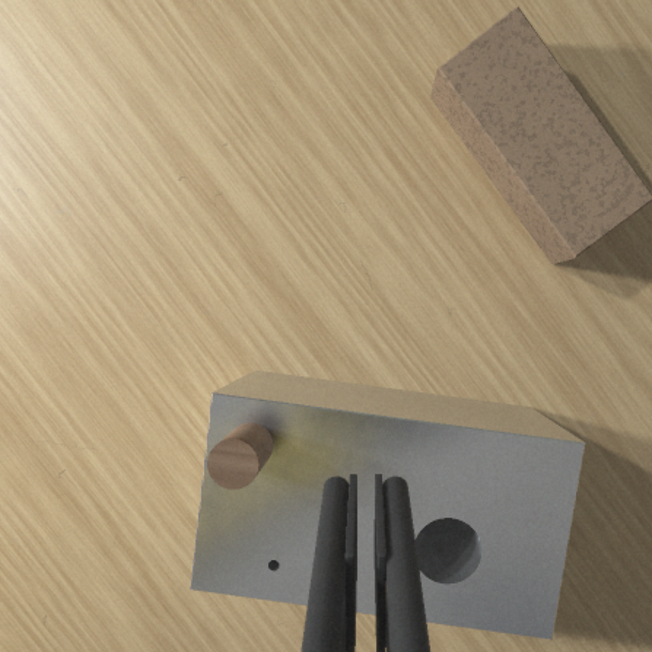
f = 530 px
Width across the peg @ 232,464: 1.6 cm
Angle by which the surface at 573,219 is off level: 0 degrees
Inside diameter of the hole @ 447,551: 2.4 cm
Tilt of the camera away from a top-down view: 6 degrees
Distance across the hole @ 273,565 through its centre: 0.4 cm
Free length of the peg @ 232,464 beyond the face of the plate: 2.3 cm
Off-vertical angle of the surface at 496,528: 90 degrees
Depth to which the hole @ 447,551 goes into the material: 4.1 cm
